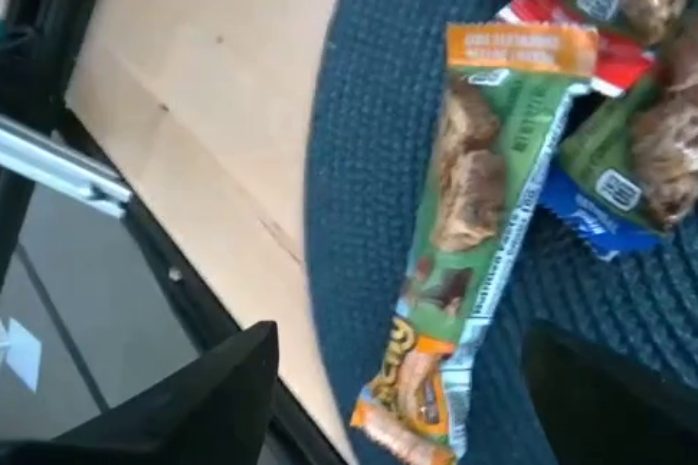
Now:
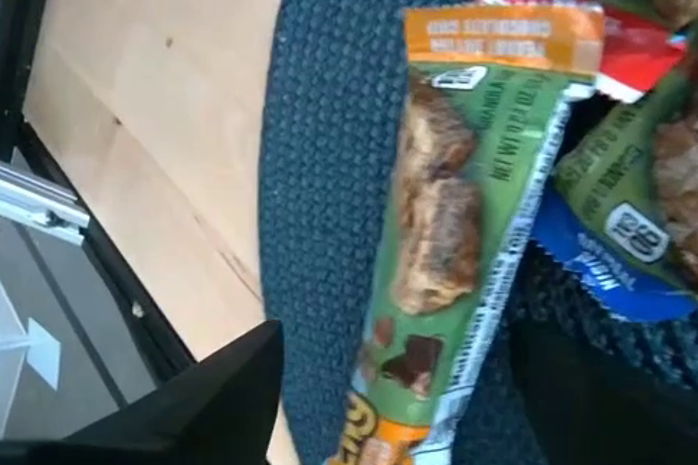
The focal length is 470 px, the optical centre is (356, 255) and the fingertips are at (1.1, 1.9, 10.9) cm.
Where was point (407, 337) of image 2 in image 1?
[443, 270]
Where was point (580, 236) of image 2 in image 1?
[577, 197]
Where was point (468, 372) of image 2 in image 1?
[487, 304]
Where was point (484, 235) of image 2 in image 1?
[506, 192]
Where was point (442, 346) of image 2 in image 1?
[470, 277]
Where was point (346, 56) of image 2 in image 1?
[387, 62]
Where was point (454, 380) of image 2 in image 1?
[477, 309]
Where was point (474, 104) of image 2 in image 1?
[500, 96]
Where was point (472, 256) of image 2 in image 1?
[496, 208]
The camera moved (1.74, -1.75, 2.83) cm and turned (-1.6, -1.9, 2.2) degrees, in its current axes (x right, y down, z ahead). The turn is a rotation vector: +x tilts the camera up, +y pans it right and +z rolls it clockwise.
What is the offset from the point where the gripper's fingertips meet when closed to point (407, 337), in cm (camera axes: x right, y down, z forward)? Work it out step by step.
In image 1: (443, 270)
Lens distortion: small
With the camera's turn undone = (443, 270) rotated by (1.6, 1.9, -2.2) degrees = (459, 253)
Disparity in y = 253 - 337 = -84 px
Pixels from centre = 253 - 255 = -2 px
Depth = (focal length * move down - pixels from centre * move ahead) / disparity = (470 * (-1.75) - (-2) * 2.83) / (-84) = (-822.5 - (-5.66)) / (-84) = -816.84 / (-84) = 9.7 cm
Right of the camera = (x - centre x) * depth / focal length = (407 - 356) * 9.7 / 470 = 1.1 cm
Down from the camera = (y - centre y) * depth / focal length = (337 - 255) * 9.7 / 470 = 1.7 cm
From the fingertips = (right, down, depth) - fingertips = (1.1, 1.7, 9.7) - (1.1, 1.9, 10.9) = (0.0, -0.2, -1.2) cm
Would closing now pinch that exact spot? yes
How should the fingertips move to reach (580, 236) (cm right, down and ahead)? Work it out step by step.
In image 1: (577, 197)
Lens distortion: small
With the camera's turn undone = (577, 197) rotated by (1.6, 1.9, -2.2) degrees = (595, 174)
Disparity in y = 174 - 236 = -62 px
Pixels from centre = 174 - 255 = -81 px
Depth = (focal length * move down - pixels from centre * move ahead) / disparity = (470 * (-1.75) - (-81) * 2.83) / (-62) = (-822.5 - (-229.23)) / (-62) = -593.27 / (-62) = 9.6 cm
Right of the camera = (x - centre x) * depth / focal length = (580 - 356) * 9.6 / 470 = 4.6 cm
Down from the camera = (y - centre y) * depth / focal length = (236 - 255) * 9.6 / 470 = -0.4 cm
From the fingertips = (right, down, depth) - fingertips = (4.6, -0.4, 9.6) - (1.1, 1.9, 10.9) = (3.5, -2.3, -1.3) cm
Would closing now pinch that exact spot? no
